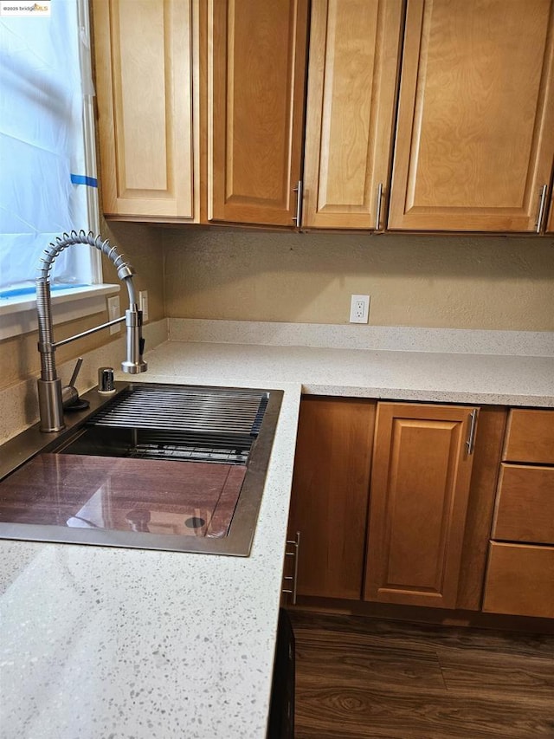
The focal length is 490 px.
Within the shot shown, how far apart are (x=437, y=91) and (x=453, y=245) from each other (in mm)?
608

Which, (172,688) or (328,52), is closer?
(172,688)

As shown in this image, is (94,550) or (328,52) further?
(328,52)

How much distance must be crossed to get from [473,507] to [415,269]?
3.13 feet

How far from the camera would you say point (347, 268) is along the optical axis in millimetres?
2014

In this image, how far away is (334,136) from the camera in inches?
62.0

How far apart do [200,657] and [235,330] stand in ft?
5.45

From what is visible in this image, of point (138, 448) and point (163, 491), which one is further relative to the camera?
point (138, 448)

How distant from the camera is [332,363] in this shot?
1.78 metres

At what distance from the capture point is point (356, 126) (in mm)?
1562

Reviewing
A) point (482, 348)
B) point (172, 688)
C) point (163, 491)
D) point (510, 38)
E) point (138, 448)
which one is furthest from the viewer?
point (482, 348)

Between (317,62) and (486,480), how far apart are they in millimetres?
1434

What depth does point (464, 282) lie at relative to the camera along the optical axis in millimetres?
1976

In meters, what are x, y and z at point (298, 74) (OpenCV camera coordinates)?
(0.07, -0.92, 1.52)

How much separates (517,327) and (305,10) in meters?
1.38

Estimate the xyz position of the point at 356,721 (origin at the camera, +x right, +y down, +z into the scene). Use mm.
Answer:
(223, 991, 1368)

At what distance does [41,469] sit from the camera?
92cm

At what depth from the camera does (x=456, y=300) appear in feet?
6.54

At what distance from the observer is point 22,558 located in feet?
2.16

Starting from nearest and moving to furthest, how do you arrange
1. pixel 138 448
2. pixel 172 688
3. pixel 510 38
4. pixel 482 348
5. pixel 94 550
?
pixel 172 688, pixel 94 550, pixel 138 448, pixel 510 38, pixel 482 348

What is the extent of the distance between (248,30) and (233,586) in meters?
1.51

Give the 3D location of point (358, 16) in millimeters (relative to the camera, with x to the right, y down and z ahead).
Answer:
(251, -1083, 1487)

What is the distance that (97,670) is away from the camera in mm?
483
